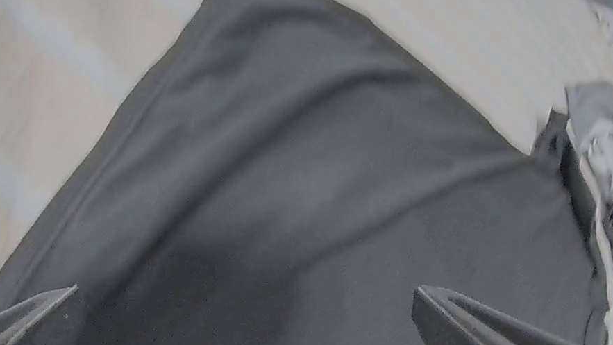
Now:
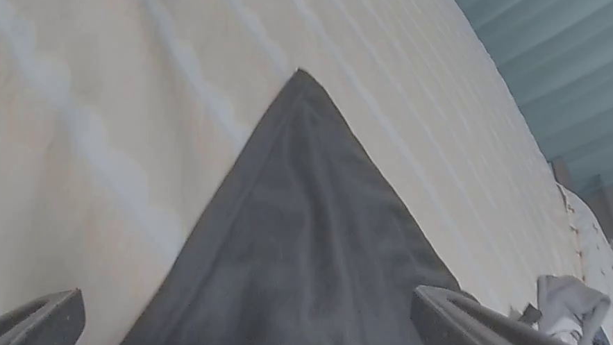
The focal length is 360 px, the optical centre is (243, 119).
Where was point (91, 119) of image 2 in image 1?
[25, 1]
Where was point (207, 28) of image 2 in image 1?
out of view
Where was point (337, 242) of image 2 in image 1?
[262, 44]
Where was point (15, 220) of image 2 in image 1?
out of view
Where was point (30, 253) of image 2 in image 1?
out of view
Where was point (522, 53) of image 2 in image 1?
out of view
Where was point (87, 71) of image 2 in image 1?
out of view
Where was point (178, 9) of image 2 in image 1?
out of view
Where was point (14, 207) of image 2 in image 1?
out of view
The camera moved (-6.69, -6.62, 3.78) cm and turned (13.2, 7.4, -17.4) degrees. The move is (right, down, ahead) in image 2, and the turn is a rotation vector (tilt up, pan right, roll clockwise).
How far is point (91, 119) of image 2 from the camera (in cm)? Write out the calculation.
Same point in image 1: (25, 1)
Lens distortion: too large to triangulate
Depth ~ 14.7 cm
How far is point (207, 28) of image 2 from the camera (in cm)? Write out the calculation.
Same point in image 1: out of view, so can't triangulate
Depth ~ 21.9 cm
